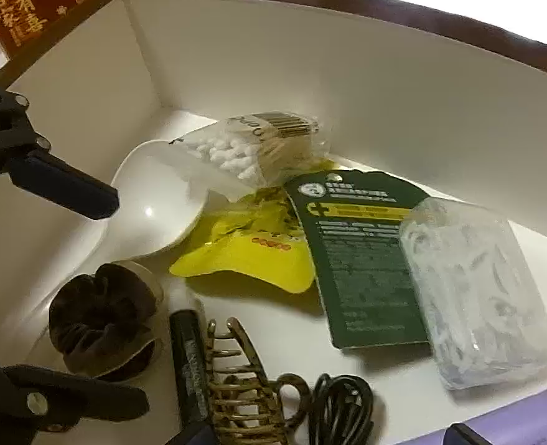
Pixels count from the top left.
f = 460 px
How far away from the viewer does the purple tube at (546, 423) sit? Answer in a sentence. In camera coordinates, the purple tube at (546, 423) has a depth of 6.2 inches.
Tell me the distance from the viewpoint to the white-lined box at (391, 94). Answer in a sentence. In camera coordinates, the white-lined box at (391, 94) has a depth of 9.1 inches.
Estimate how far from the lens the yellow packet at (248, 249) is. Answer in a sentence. The camera depth at the yellow packet at (248, 249) is 9.0 inches.
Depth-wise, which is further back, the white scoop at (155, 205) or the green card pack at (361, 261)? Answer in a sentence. Between the white scoop at (155, 205) and the green card pack at (361, 261), the more distant from the lens is the white scoop.
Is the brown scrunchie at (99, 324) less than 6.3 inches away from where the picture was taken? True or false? False.
